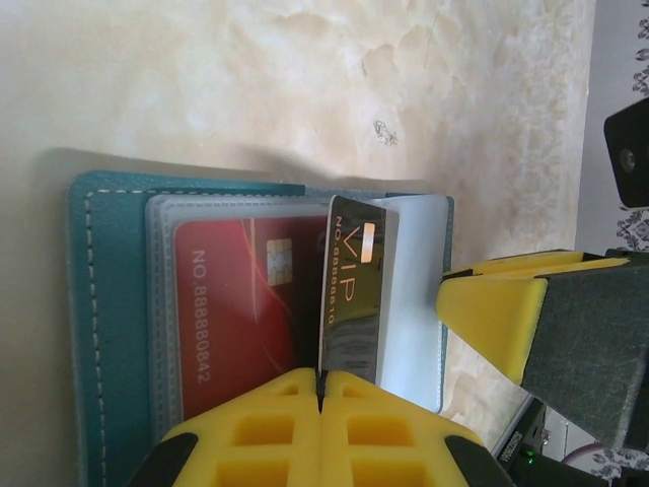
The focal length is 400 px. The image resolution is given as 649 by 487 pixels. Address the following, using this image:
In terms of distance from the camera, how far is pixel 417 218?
0.493 ft

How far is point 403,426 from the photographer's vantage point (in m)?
0.069

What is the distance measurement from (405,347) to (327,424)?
9.1 cm

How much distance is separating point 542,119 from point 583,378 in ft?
0.823

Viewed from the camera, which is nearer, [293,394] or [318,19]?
[293,394]

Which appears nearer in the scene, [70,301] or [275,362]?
[70,301]

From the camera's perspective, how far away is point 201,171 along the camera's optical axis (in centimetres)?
8.9

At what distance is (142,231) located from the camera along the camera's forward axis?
75 mm

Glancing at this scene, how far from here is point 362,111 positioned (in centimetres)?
13.2

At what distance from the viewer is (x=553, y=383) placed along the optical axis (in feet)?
0.412

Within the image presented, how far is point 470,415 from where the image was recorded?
0.809 ft

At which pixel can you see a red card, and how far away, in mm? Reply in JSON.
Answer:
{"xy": [228, 316], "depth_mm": 88}

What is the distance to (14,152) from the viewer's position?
63 mm

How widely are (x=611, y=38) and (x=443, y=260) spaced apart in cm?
49.1

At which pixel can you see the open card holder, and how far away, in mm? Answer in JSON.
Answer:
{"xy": [106, 303], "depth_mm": 71}

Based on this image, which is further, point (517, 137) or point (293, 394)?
point (517, 137)

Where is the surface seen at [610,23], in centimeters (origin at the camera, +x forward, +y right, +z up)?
(47.0, 34.8, 26.5)

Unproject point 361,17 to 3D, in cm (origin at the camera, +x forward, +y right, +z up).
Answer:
(12.7, 1.4, 7.3)

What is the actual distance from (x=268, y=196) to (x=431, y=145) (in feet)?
0.330
